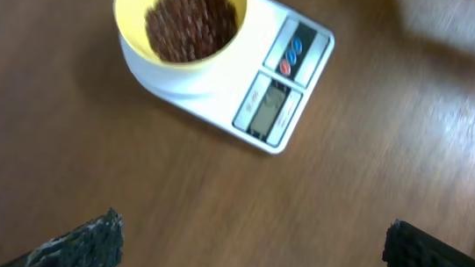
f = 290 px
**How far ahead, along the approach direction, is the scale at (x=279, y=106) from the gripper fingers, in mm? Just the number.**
221

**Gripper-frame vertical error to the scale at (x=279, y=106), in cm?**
down 3.8

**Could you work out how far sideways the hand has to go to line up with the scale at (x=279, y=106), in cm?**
right 2.3

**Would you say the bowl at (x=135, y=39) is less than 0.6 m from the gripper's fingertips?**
Yep

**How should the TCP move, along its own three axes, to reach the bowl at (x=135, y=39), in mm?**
left 115 / up 34 / forward 205

